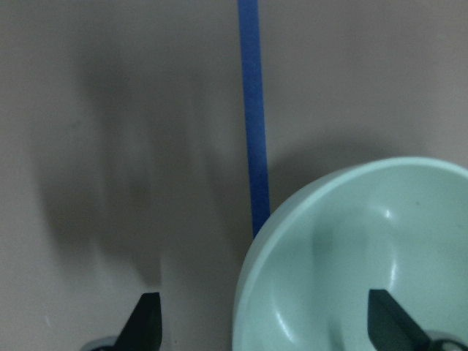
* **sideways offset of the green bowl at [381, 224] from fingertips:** right: 6.3 cm
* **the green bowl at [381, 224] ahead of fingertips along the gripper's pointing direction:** 1.9 cm
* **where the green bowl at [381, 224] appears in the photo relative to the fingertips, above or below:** above
